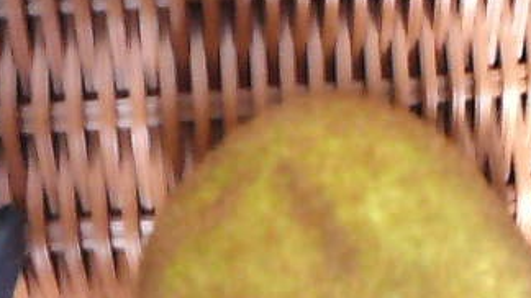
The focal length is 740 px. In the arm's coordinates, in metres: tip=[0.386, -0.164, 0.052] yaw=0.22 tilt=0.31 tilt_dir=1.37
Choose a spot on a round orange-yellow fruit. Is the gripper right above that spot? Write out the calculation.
Round orange-yellow fruit: pixel (356, 280)
Spot straight below the gripper: (308, 222)
Error right in the image ≈ 0.001 m
Error up in the image ≈ 0.003 m
Image right, in the arm's axes = (cos(yaw), sin(yaw)) = (cos(0.22), sin(0.22)) = (0.976, 0.218)
Image up, in the arm's axes = (-sin(yaw), cos(yaw)) = (-0.218, 0.976)
Move = error right × image right + error up × image up = 0.001 × (0.976, 0.218) + 0.003 × (-0.218, 0.976) = (0.000, 0.003) m
Target = tip + move = (0.386, -0.164) + (0.000, 0.003) = (0.386, -0.161) m
Distance to move = √(0.000² + 0.003²) = 0.003 m
Lined up (within 0.02 m)? 0.003 < 0.02, so yes
